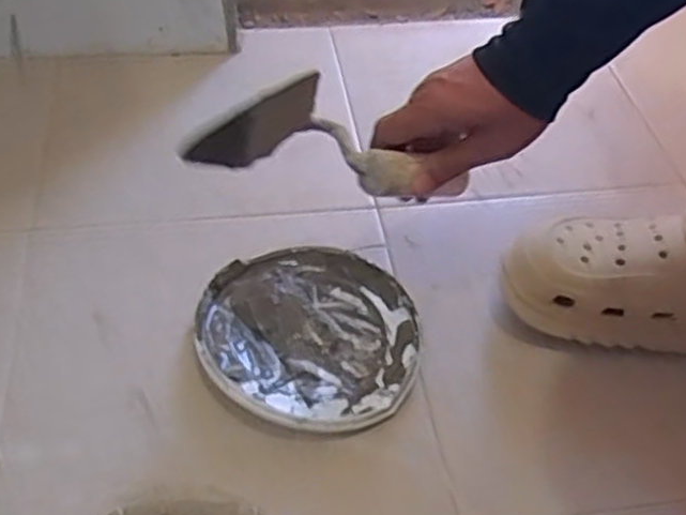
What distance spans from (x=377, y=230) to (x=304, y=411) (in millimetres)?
196

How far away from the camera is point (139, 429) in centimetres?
52.0

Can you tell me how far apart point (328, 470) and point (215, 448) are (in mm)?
78

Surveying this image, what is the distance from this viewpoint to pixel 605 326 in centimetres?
56.6

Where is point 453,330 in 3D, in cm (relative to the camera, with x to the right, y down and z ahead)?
(8.5, 5.7, 58.8)

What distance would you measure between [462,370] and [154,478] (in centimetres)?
23.4

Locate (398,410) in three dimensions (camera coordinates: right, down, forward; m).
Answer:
(0.040, 0.109, 0.541)

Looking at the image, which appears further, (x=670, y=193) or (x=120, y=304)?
(x=670, y=193)

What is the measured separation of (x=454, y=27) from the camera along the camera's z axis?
877 millimetres

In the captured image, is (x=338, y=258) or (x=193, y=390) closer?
(x=193, y=390)

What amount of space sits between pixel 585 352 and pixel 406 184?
202 mm

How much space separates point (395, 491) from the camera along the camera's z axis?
50.3cm

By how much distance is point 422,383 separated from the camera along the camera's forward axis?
1.823 feet

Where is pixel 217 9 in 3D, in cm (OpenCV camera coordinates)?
(-12.9, -25.6, 78.4)

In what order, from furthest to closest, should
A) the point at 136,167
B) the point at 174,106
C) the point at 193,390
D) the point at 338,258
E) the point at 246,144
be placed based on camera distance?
the point at 174,106
the point at 136,167
the point at 338,258
the point at 193,390
the point at 246,144

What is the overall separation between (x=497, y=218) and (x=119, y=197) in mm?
334

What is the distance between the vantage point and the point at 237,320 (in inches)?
22.74

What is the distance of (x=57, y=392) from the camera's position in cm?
53.2

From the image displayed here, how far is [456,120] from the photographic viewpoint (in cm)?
50.0

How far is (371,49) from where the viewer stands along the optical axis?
33.24 inches

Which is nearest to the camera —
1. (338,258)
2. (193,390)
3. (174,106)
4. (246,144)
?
(246,144)

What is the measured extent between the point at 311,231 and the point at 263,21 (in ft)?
1.120

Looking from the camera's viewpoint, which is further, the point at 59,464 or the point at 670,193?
the point at 670,193
